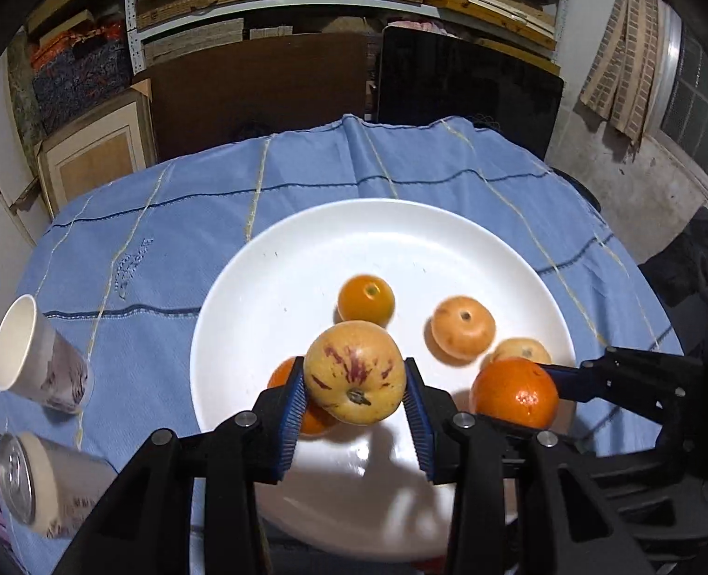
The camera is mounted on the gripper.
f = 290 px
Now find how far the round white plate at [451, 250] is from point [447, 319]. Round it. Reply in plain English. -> I'd say 0.09 m.
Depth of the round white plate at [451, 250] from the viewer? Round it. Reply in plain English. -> It's roughly 0.24 m from the lens.
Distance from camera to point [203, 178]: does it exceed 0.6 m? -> Nope.
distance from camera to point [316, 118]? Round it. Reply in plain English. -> Close to 0.98 m.
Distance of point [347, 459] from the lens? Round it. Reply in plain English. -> Estimated at 0.14 m.
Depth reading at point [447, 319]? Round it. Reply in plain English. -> Maybe 0.17 m.
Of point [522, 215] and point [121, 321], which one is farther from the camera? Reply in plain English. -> I think point [522, 215].
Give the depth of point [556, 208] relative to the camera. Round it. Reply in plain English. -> Roughly 0.32 m from the viewpoint.
